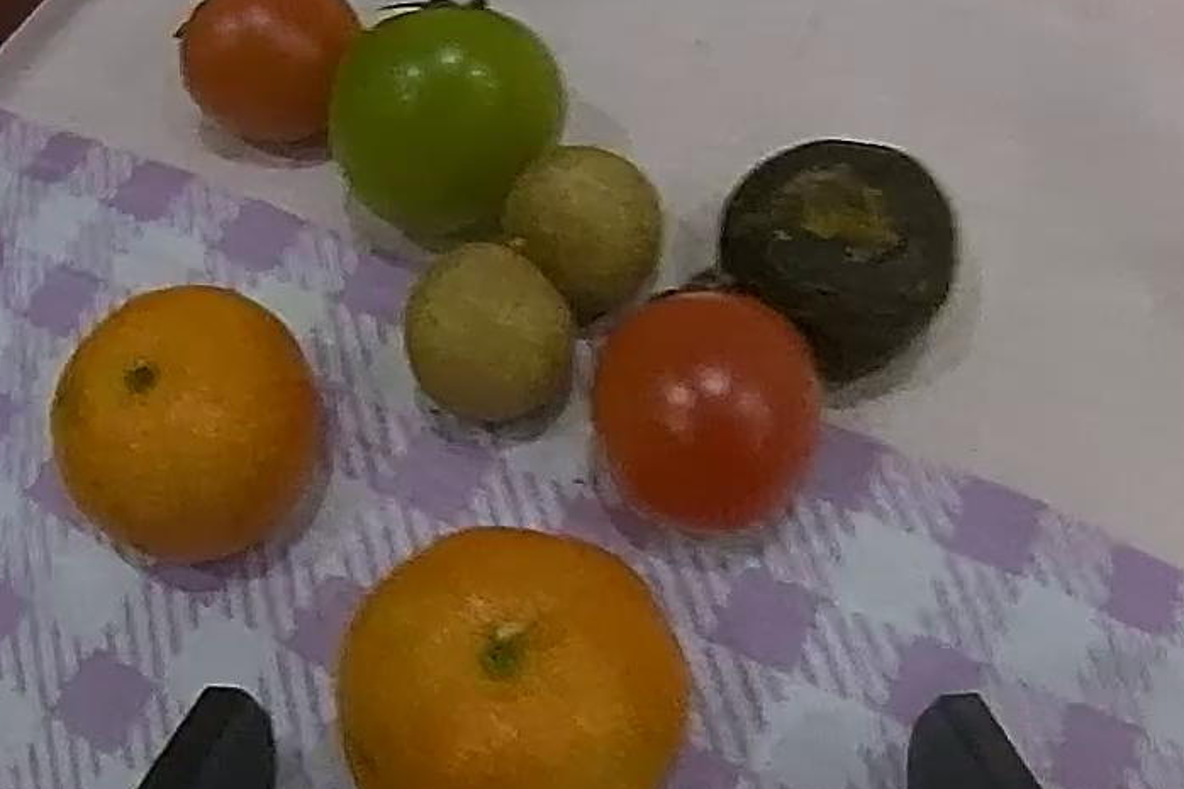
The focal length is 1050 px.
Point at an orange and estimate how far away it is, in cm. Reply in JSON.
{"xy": [513, 674], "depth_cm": 10.6}
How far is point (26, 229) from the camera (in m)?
0.173
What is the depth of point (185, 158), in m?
0.179
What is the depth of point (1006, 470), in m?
0.149
